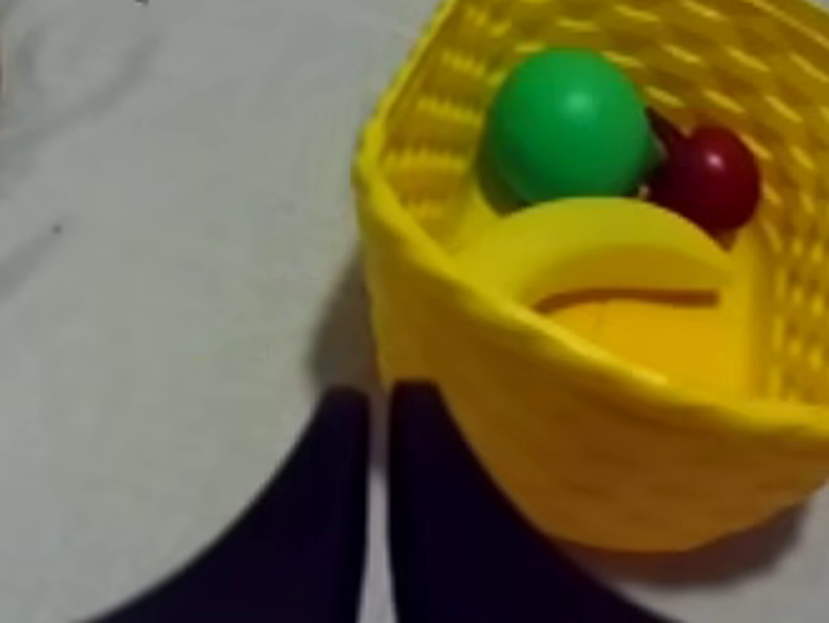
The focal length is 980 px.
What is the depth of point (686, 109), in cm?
40.7
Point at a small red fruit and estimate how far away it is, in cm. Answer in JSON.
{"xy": [706, 180], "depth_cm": 37.7}
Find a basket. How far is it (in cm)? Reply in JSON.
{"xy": [656, 447], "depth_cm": 22.7}
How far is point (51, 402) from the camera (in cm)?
28.8
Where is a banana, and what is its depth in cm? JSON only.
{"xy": [628, 250], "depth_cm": 35.4}
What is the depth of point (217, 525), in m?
0.27
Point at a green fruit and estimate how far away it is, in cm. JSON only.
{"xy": [565, 124], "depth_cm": 35.7}
